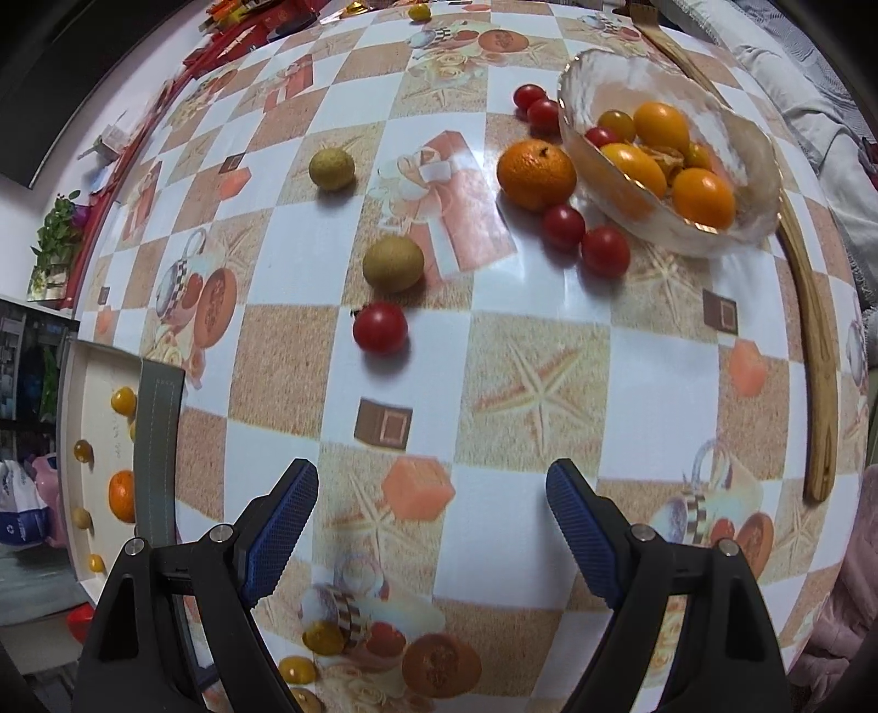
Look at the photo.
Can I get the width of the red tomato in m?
0.024 m.
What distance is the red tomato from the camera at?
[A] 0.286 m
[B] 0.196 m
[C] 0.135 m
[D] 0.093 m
C
